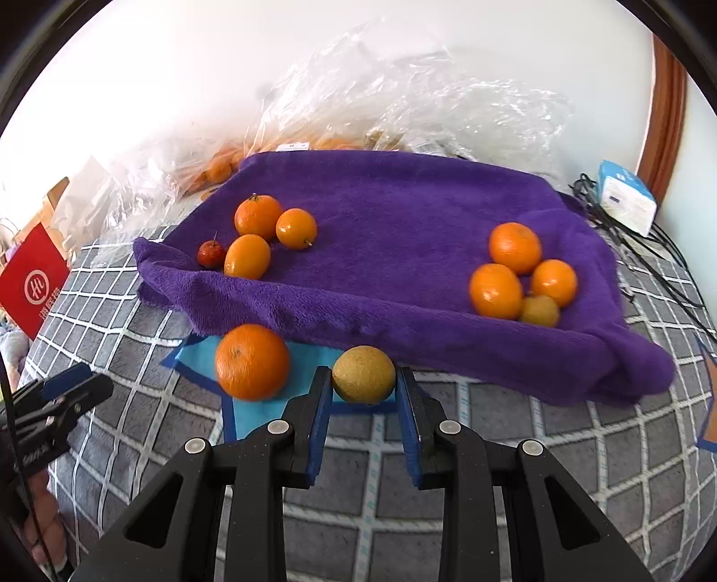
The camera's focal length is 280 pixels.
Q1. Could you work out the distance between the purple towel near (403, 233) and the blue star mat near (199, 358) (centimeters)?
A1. 17.4 cm

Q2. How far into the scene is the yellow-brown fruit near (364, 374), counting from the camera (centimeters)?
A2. 10.6 cm

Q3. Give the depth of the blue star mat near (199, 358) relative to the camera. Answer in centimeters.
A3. 15.2 cm

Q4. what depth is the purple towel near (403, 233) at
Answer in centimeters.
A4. 21.1 cm

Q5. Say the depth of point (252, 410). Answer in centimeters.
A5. 13.2 cm

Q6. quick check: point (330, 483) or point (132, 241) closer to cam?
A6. point (330, 483)

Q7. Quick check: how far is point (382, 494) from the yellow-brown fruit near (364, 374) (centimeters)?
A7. 5.9 cm

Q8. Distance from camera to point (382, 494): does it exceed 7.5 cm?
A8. yes

